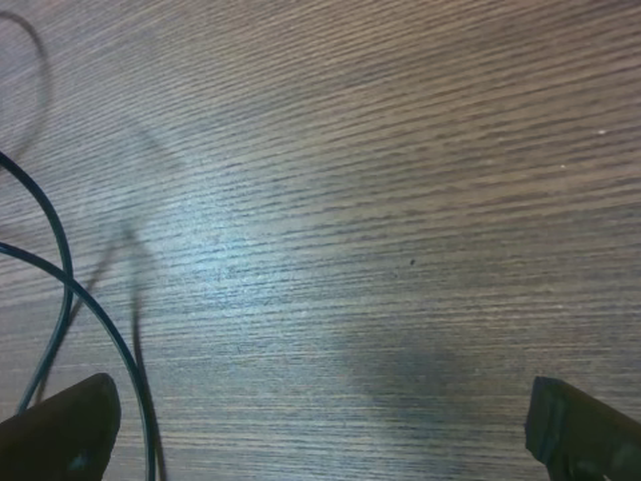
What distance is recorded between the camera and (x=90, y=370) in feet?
0.599

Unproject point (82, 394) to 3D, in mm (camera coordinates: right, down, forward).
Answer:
(-44, 29, 81)

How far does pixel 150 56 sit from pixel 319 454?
0.165m

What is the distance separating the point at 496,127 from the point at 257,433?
12.7 centimetres

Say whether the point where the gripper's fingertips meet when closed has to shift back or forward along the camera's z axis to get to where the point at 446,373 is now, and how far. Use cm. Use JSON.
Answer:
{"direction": "forward", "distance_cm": 3.2}

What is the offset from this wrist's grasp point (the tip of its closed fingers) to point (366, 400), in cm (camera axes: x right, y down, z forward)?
(1.3, 1.6, 4.1)

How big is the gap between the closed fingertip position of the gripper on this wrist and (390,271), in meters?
0.051

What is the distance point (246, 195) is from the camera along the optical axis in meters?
0.157

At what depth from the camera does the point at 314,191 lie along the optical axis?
146 millimetres

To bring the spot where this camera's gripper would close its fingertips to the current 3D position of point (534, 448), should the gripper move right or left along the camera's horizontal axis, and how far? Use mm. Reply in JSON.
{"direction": "right", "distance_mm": 45}

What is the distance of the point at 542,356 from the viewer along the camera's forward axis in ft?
0.385

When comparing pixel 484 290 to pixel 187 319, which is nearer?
pixel 484 290

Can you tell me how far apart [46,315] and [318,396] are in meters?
0.133

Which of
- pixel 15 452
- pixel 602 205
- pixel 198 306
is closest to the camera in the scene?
pixel 15 452

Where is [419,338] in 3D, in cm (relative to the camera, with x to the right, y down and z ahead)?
(3.0, 3.0, 13.1)

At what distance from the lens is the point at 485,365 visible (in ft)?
0.404

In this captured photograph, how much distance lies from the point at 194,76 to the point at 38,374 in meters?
0.147

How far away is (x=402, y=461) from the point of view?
131mm

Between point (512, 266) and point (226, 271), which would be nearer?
point (512, 266)

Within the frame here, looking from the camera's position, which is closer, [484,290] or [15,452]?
[15,452]

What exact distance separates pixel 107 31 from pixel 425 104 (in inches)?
5.69

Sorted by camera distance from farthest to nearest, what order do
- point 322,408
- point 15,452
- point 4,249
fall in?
point 4,249, point 322,408, point 15,452

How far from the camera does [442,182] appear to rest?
130mm

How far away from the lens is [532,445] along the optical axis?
0.308 feet

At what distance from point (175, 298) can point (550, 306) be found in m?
0.129

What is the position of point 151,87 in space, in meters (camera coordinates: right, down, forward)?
(-0.068, -0.062, 0.176)

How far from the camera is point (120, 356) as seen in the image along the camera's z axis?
17.6 cm
